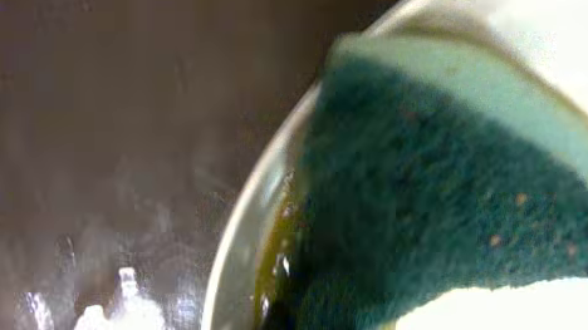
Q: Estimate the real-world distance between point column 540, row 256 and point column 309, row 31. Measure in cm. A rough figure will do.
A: 7 centimetres
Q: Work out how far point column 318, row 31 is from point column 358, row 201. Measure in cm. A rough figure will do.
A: 3 centimetres
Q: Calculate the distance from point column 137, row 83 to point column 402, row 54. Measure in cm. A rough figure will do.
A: 5 centimetres
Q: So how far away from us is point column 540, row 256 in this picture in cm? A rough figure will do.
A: 9 centimetres
